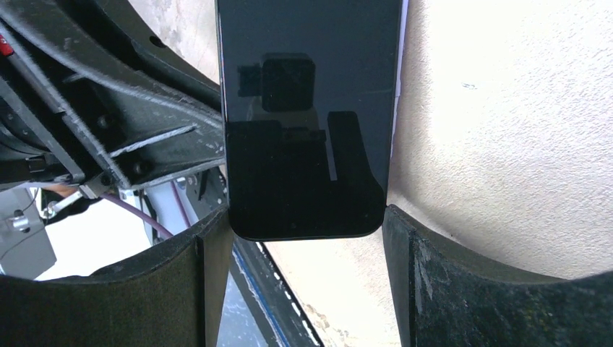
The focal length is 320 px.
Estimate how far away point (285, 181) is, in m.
0.134
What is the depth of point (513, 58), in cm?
10.5
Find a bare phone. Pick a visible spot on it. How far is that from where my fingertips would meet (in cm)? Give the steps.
Where the fingertips would meet: at (308, 211), depth ≈ 15.0 cm
Bare phone: at (309, 59), depth ≈ 12.1 cm
Ahead = object depth − fingertip depth = 12.1 − 15.0 = -2.9 cm
Right of the fingertips ≈ 0.1 cm
Down from the fingertips ≈ -6.1 cm
Straight-line distance = √(ahead² + right² + down²) = √((-2.9)² + 0.1² + (-6.1)²) = 6.8 cm
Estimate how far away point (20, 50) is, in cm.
13.1
